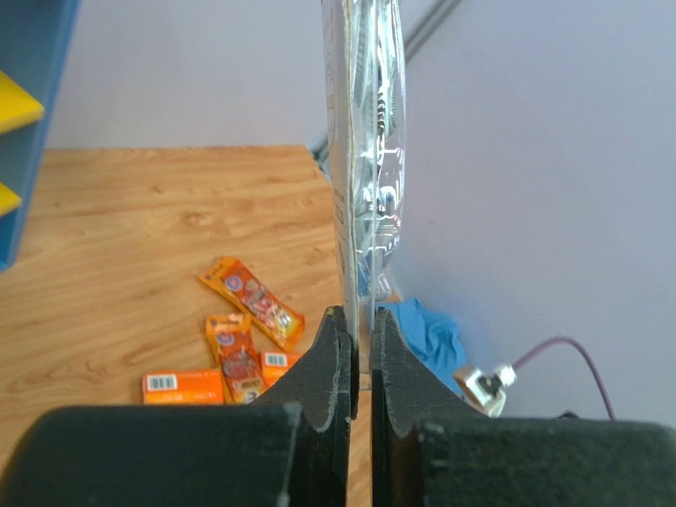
| viewer distance to the blister pack at (364, 158) | 10.5 cm |
| depth to the cloth at (427, 333) | 91.0 cm |
| the blister pack at (364, 158) ↔ the cloth at (427, 333) distance | 84.3 cm |
